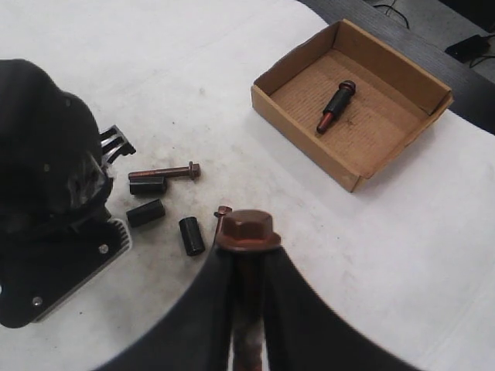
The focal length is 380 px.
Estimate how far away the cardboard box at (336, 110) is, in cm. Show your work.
Physical size ≈ 15.9 cm
Opposite edges: (302, 150), (392, 48)
Apparent size = sqrt((392 - 302)^2 + (150 - 48)^2) = 136 px
Depth = focal length * physical size / apparent size = 380 * 15.9 / 136 = 44.4 cm
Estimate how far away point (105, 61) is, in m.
0.475
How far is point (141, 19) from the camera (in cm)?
51.0
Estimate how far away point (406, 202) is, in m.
0.393
